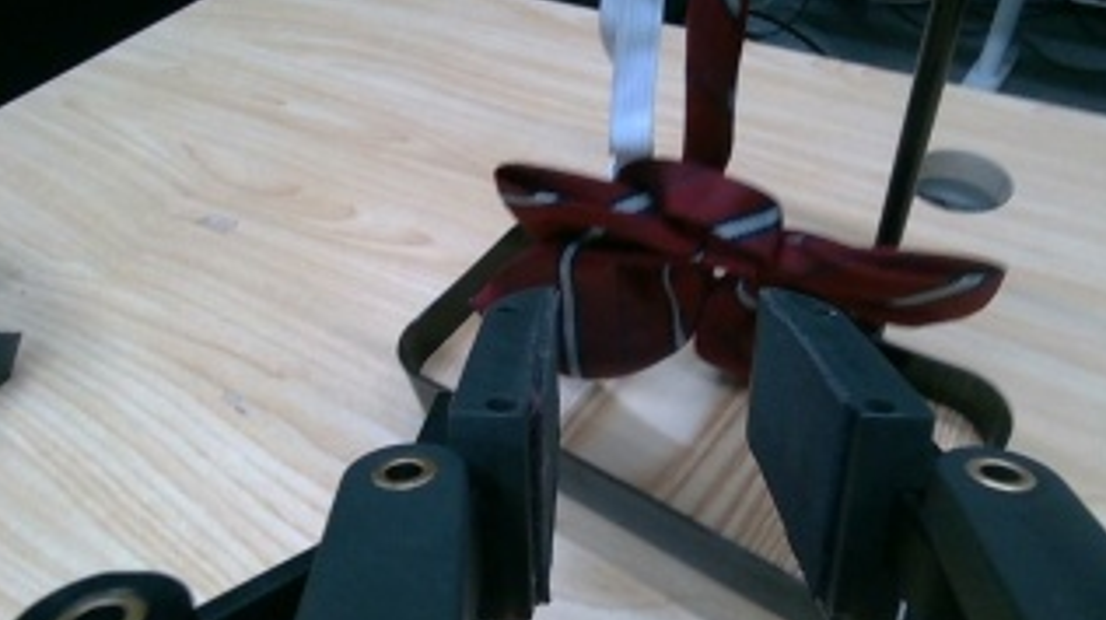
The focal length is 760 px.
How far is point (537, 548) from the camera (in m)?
0.08
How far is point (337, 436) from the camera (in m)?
0.29
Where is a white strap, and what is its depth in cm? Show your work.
Pixel: (635, 26)
Endpoints: (605, 39), (661, 41)
Size in the image = sqrt((661 - 605)^2 + (41 - 39)^2) = 56 px
Physical size ≈ 1.4 cm
Distance from the camera = focal length * physical size / size in the image = 760 * 1.4 / 56 = 19.0 cm
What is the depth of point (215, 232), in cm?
38.4
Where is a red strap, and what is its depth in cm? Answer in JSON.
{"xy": [712, 12], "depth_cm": 16.8}
